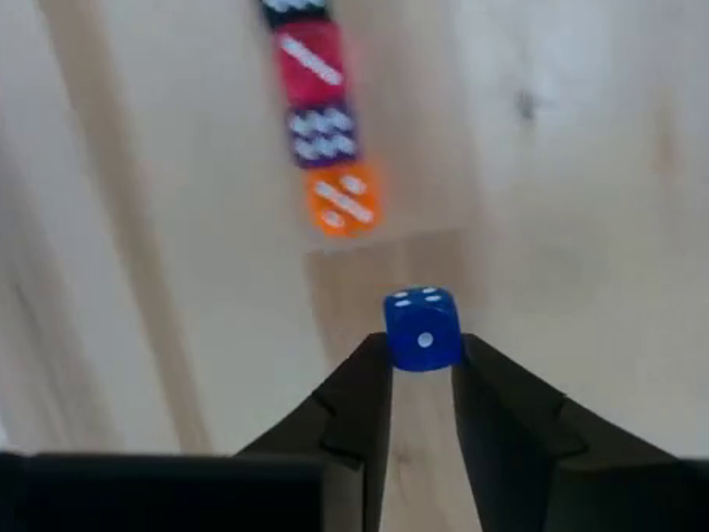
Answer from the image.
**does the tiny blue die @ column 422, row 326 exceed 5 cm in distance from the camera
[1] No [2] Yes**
2

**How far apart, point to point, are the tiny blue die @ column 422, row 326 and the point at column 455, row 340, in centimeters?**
0.7 cm

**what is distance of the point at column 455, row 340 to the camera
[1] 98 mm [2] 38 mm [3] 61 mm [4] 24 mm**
1

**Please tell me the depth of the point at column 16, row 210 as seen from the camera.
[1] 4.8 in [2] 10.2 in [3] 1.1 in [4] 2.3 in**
1

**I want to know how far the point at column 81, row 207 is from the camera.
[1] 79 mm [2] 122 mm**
2

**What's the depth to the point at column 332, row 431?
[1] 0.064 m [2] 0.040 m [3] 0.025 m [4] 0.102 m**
1

